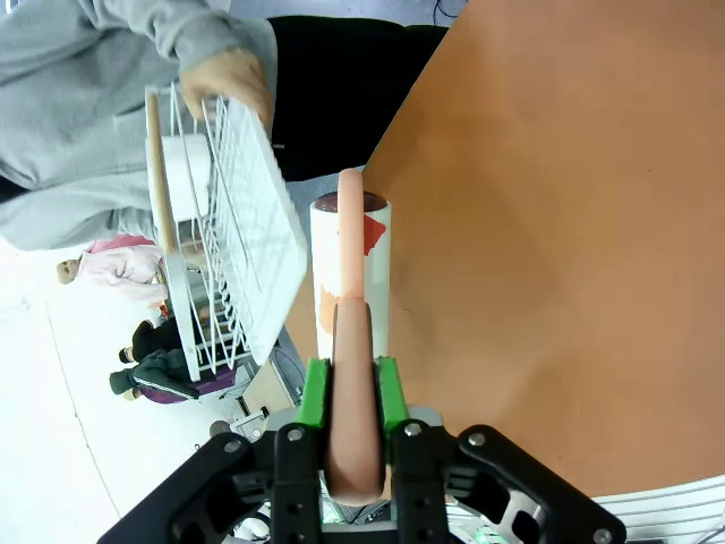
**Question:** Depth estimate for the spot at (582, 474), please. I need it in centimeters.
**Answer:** 44.6

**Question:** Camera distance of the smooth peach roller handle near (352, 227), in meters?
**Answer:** 0.186

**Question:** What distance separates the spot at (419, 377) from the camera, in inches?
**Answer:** 27.5

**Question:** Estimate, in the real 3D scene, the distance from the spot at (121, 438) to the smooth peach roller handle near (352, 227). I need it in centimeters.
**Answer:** 536.3

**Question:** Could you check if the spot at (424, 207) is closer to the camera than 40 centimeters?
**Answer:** no

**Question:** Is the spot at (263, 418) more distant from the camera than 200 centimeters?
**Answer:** yes

